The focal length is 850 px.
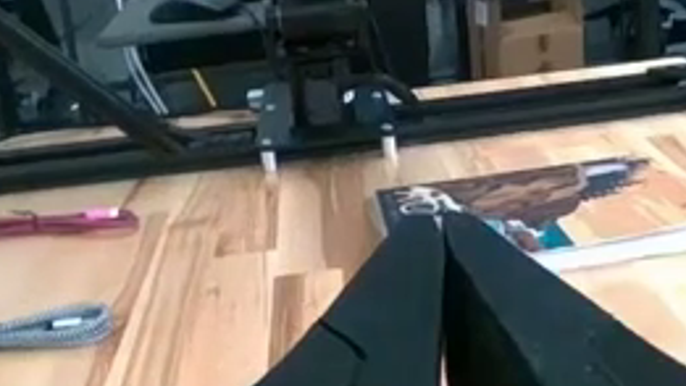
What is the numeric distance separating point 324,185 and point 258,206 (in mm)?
58

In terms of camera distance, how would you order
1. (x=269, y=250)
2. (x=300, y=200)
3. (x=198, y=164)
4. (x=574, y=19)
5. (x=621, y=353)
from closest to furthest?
1. (x=621, y=353)
2. (x=269, y=250)
3. (x=300, y=200)
4. (x=198, y=164)
5. (x=574, y=19)

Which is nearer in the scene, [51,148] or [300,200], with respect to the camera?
[300,200]

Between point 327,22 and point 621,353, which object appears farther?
point 327,22

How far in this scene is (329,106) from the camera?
75.2 centimetres

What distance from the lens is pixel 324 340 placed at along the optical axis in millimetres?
72

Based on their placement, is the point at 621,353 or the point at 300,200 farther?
the point at 300,200

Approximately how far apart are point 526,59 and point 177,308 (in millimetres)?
2772

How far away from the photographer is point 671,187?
0.597 meters

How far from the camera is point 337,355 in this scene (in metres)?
0.069

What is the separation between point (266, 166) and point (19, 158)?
24.2 cm

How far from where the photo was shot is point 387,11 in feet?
3.667

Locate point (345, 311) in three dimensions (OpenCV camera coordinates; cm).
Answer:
(0.0, 1.0, 7.8)

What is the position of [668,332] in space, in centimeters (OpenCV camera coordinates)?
(17.1, 7.2, 45.1)

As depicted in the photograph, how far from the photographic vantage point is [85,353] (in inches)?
19.68

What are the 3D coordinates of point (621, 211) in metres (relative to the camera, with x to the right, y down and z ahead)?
(0.188, 0.012, 0.574)

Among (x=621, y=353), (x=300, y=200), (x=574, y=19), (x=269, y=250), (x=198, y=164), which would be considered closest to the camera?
(x=621, y=353)

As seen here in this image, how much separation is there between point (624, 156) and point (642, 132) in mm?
56

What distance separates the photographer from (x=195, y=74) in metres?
1.106

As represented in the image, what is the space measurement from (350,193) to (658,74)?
34.4cm

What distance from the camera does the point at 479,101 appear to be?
0.814 metres

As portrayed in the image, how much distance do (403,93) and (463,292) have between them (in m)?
0.712

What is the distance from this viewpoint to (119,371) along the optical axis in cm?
47.9
